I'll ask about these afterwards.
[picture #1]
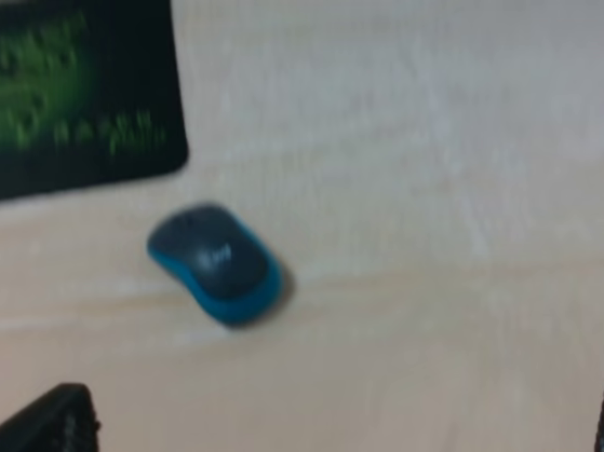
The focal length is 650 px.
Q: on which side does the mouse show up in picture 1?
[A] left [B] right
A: [A] left
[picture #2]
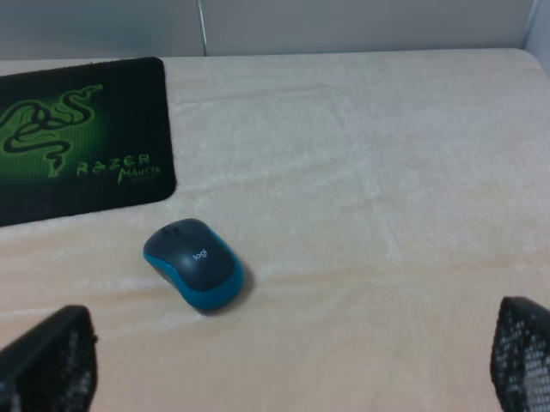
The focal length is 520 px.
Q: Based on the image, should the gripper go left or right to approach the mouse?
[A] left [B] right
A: [A] left
